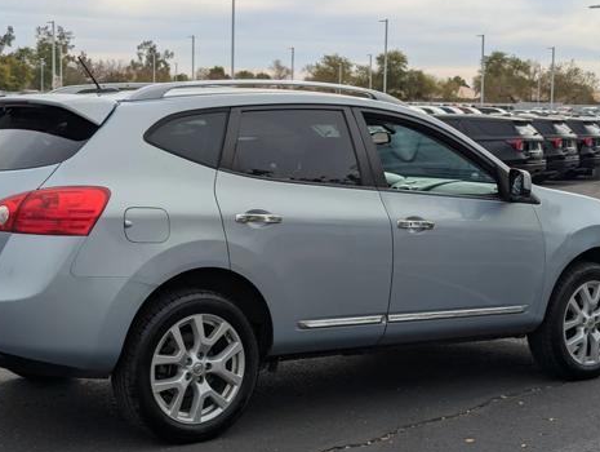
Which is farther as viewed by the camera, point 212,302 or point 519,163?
point 519,163

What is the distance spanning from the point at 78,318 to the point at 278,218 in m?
1.12

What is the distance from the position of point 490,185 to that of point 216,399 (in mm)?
2156

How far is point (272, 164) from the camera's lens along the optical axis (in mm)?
5267

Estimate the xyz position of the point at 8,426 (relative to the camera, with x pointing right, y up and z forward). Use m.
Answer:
(-1.50, -1.03, 5.27)

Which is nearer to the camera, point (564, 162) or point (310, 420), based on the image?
point (310, 420)

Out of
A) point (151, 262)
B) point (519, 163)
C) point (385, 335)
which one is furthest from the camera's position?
point (519, 163)

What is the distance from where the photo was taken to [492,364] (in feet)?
22.2

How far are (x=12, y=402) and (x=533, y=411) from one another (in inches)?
114

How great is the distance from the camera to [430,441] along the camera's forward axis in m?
5.14

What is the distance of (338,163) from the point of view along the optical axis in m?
5.49

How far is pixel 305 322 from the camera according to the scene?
5.25 meters

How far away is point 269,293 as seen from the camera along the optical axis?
5.09 meters

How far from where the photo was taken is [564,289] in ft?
20.4

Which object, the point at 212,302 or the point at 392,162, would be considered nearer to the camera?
the point at 212,302

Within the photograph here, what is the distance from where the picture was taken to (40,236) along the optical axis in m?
4.60

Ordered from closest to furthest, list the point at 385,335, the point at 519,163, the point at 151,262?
the point at 151,262 → the point at 385,335 → the point at 519,163

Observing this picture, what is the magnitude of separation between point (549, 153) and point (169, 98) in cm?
2109

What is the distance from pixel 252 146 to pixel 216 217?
1.67 feet

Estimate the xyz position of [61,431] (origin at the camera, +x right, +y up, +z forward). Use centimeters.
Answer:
(-121, -104, 520)

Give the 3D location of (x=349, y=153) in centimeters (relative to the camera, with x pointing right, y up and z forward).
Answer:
(26, 39, 554)

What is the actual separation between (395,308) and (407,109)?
1.14m

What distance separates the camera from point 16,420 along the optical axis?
17.7 feet
